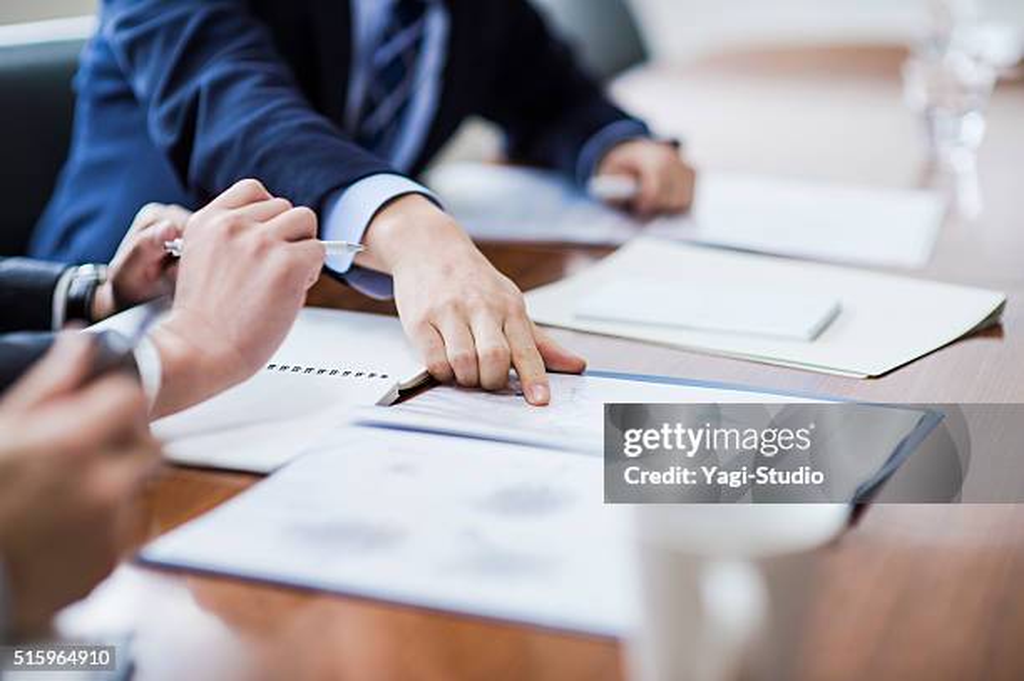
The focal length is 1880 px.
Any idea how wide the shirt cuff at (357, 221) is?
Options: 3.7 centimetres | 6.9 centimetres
6.9 centimetres
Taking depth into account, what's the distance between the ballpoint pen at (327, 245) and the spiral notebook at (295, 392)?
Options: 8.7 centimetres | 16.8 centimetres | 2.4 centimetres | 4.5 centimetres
8.7 centimetres
